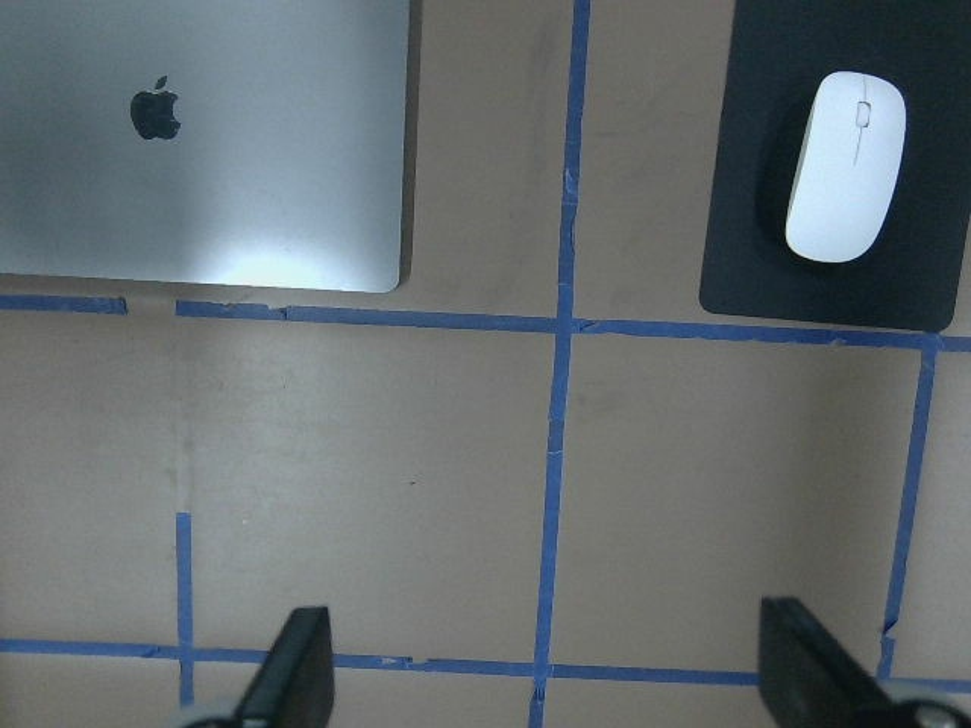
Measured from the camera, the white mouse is 42 cm away.
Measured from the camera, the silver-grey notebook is 43 cm away.
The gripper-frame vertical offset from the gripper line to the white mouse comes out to 14 cm up.
